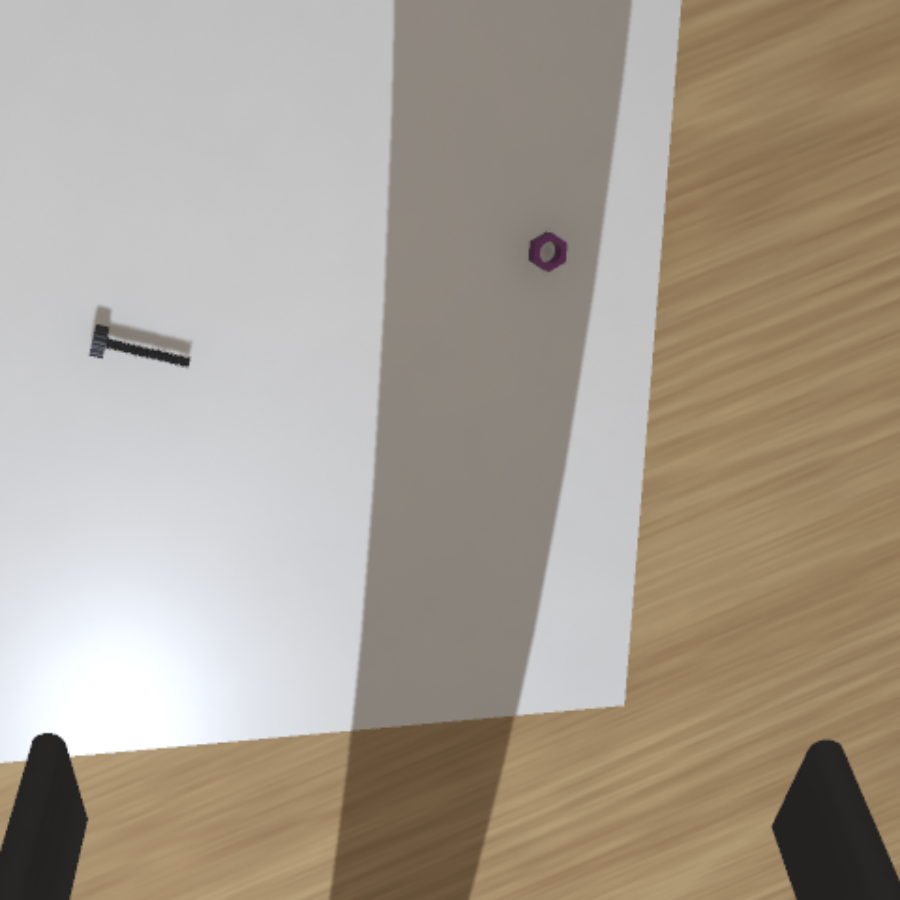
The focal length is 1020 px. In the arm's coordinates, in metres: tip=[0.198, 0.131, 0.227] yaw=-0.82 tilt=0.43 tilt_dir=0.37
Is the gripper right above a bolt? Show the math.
Bolt: at (104, 344)
Where the gripper would land: (258, 361)
Gap right in the image: about -0.057 m
Gap up in the image: about 0.011 m
Image right, in the arm's axes = (cos(yaw), sin(yaw)) = (cos(-0.82), sin(-0.82)) = (0.682, -0.731)
Image up, in the arm's axes = (-sin(yaw), cos(yaw)) = (0.731, 0.682)
Move = gap right * image right + gap up * image up = -0.057 * (0.682, -0.731) + 0.011 * (0.731, 0.682) = (-0.031, 0.049) m
Goal = tip + move = (0.198, 0.131) + (-0.031, 0.049) = (0.167, 0.180) m
Distance to move = sqrt((-0.031)^2 + 0.049^2) = 0.058 m
Lined up (within 0.02 m)? 0.058 >= 0.02, so no
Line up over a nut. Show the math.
Nut: at (557, 255)
Where the gripper would land: (258, 361)
Gap right in the image: about 0.117 m
Gap up in the image: about 0.040 m
Image right, in the arm's axes = (cos(yaw), sin(yaw)) = (cos(-0.82), sin(-0.82)) = (0.682, -0.731)
Image up, in the arm's axes = (-sin(yaw), cos(yaw)) = (0.731, 0.682)
Move = gap right * image right + gap up * image up = 0.117 * (0.682, -0.731) + 0.040 * (0.731, 0.682) = (0.109, -0.058) m
Goal = tip + move = (0.198, 0.131) + (0.109, -0.058) = (0.307, 0.073) m
Distance to move = sqrt(0.109^2 + (-0.058)^2) = 0.123 m
Already lined up (within 0.02 m)? 0.123 >= 0.02, so no
